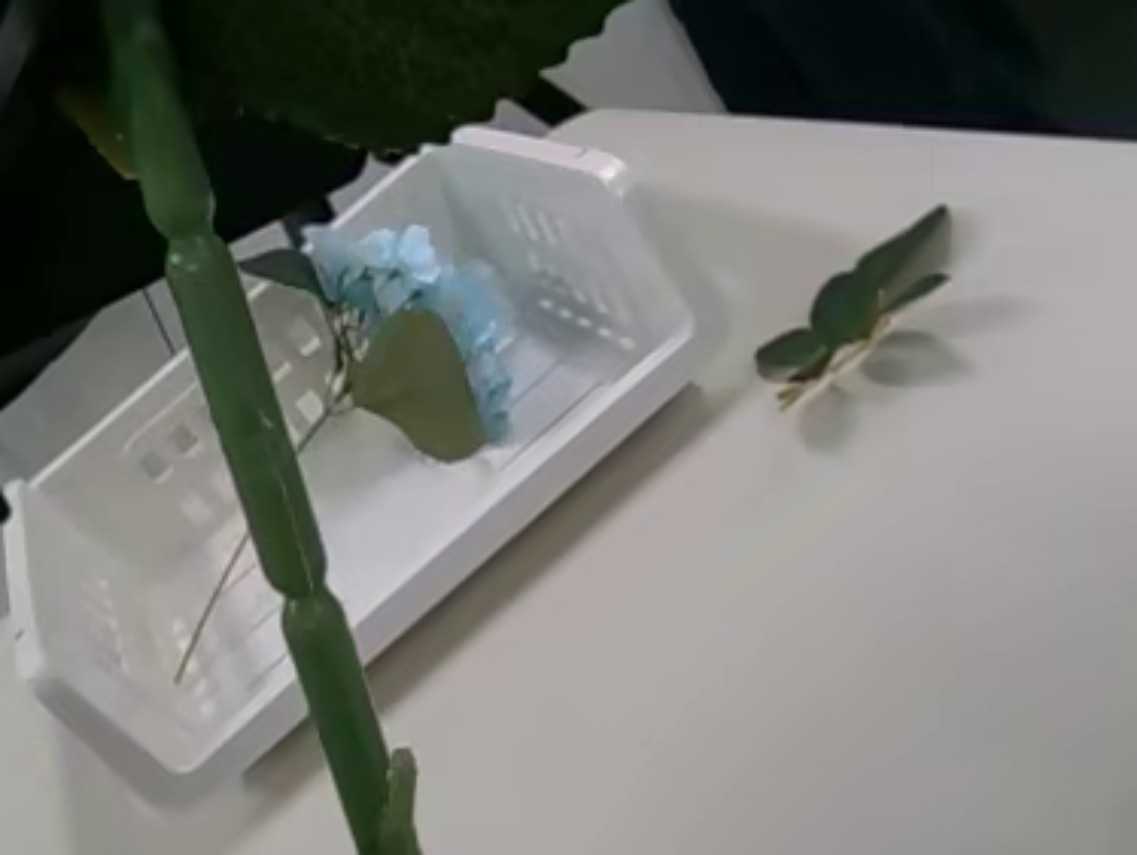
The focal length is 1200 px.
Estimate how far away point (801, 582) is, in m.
0.472
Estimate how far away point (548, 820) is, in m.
0.460
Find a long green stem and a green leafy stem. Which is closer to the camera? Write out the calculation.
Long green stem: pixel (153, 123), depth: about 8.8 cm
Green leafy stem: pixel (846, 317), depth: about 56.8 cm
Compare the depths: 8.8 < 56.8
Closer: long green stem
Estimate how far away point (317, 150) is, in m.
0.149
